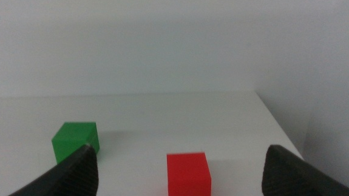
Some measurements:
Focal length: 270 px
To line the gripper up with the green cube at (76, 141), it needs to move 13.4cm left.
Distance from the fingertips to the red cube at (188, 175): 20.9cm.
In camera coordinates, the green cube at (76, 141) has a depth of 38.9cm.
